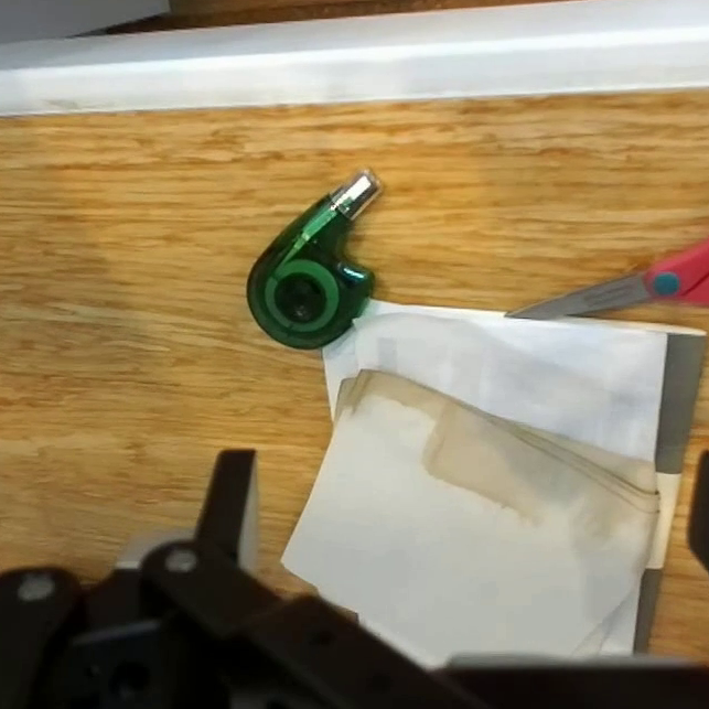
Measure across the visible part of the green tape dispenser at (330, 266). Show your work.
Actual span ≈ 4.7 cm
Edges: (290, 223), (366, 304)
Span in the image = √((366 - 290)² + (304 - 223)²) = 111 px
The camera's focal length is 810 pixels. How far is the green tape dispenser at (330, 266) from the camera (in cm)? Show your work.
Depth = focal length × actual span / span in the image = 810 × 4.7 / 111 = 34.3 cm
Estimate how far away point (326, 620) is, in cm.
9.5
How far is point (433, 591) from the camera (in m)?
0.423
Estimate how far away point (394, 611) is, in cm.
44.0
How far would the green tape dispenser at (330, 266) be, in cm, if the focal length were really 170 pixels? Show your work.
Depth = focal length × actual span / span in the image = 170 × 4.7 / 111 = 7.2 cm
